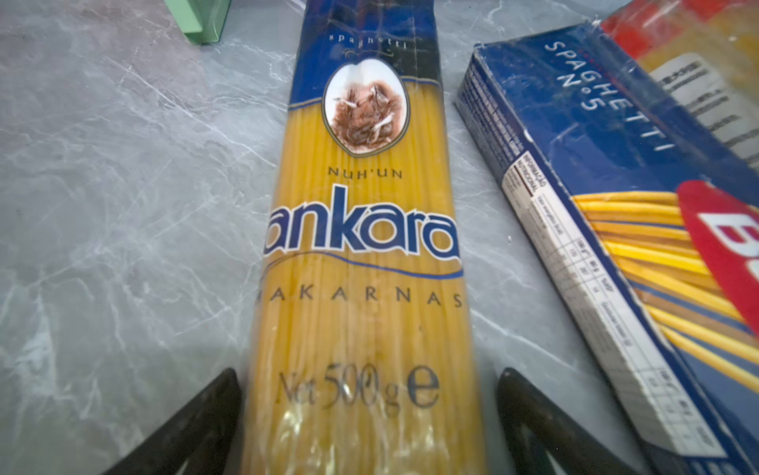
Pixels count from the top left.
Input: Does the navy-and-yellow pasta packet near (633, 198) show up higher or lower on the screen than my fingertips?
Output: The navy-and-yellow pasta packet near (633, 198) is higher in the photo.
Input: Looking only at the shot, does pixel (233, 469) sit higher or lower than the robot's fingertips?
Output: Pixel (233, 469) is lower in the shot.
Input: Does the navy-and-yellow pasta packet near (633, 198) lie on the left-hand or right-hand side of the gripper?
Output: That's right.
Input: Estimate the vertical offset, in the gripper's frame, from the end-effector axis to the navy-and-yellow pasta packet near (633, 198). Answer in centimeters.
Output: You'd move 5.8 cm up.
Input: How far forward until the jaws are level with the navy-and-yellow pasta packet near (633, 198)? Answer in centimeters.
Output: 2.0 cm forward.
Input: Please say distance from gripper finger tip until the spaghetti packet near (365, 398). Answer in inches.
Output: Approximately 1.0 in.
